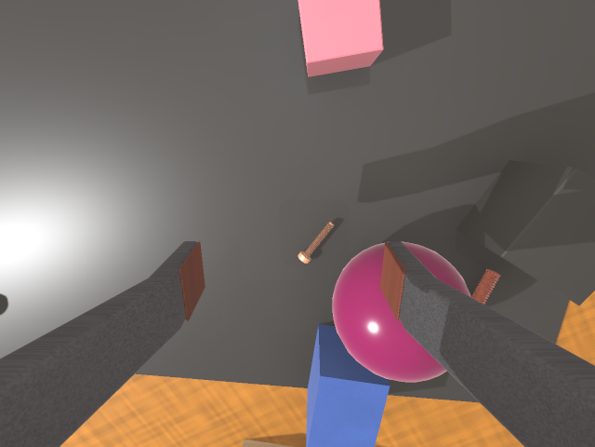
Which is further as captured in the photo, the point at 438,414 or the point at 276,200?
the point at 438,414

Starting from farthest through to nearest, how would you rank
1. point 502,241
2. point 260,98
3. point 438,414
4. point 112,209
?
point 438,414 > point 112,209 > point 260,98 > point 502,241

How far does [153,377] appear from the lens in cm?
21.9

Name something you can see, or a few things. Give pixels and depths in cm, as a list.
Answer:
- block [342, 396]: 15.8 cm
- ball [376, 321]: 12.9 cm
- bolt [315, 244]: 18.0 cm

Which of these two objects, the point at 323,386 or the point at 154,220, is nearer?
the point at 323,386

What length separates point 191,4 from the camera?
155mm

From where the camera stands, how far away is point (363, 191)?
176mm

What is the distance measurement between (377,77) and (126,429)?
0.29 metres

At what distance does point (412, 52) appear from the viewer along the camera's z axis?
156 mm

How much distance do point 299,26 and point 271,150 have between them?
62 mm

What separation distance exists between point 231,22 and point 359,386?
194 mm

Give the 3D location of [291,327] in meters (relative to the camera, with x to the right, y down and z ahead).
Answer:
(-0.004, 0.067, 0.201)

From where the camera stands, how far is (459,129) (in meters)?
0.17

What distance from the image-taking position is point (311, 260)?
188 mm

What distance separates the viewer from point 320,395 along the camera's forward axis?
0.16 meters

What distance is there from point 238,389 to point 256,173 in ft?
0.50

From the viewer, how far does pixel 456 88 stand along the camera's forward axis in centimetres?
15.9

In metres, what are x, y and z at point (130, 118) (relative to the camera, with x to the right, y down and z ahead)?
(-0.092, -0.058, 0.171)
